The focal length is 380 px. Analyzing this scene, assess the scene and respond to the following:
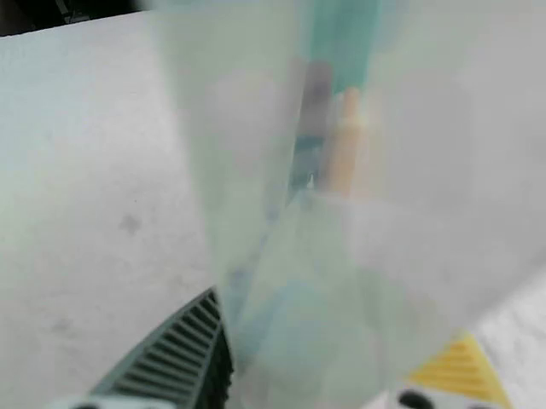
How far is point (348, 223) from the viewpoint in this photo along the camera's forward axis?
0.213 metres

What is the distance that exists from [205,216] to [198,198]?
16 millimetres

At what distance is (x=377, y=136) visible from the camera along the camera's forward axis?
24.5 cm

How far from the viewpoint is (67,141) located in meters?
0.284

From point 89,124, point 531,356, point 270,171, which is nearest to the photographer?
point 531,356

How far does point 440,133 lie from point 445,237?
0.074 metres

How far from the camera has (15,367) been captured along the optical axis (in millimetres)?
190

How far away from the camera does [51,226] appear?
9.47 inches

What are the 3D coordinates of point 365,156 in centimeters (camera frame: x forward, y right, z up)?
(23.7, 5.7, 3.0)

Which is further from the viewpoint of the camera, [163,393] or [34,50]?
[34,50]

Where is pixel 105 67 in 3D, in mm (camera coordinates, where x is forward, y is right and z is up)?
(335, -145, 119)

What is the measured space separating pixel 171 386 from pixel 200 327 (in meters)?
0.020

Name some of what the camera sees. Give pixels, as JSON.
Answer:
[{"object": "orange pen", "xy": [345, 146]}, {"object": "pouch wall", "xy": [282, 256]}]

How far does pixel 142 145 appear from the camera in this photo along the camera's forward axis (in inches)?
10.98

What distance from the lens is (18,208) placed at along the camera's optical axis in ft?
0.819

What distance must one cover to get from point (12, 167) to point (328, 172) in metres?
0.219

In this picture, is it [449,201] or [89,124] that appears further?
[89,124]

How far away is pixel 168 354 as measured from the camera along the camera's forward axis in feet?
0.298
